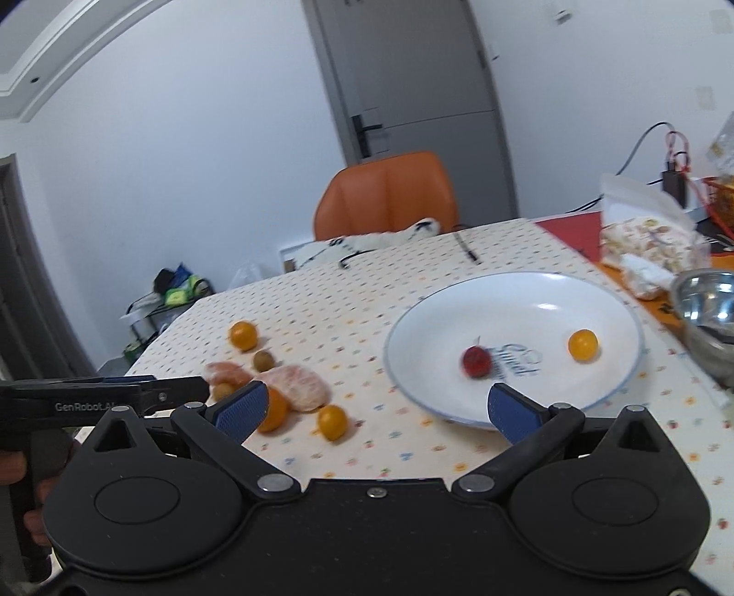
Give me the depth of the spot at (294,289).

Close to 57.1 cm.

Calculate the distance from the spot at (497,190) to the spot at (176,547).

197.2 cm or so.

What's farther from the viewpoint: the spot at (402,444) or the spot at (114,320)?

The spot at (114,320), I'd say.

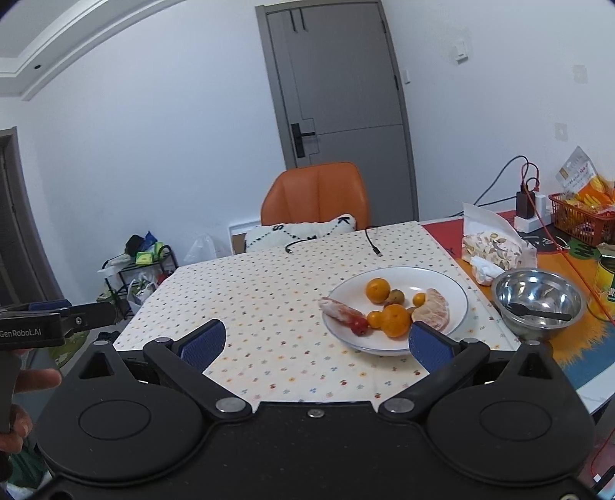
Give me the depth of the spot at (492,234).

Close to 45.1 cm.

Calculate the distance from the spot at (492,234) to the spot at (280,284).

42.5 cm or so.

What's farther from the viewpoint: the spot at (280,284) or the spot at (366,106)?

The spot at (366,106), I'd say.

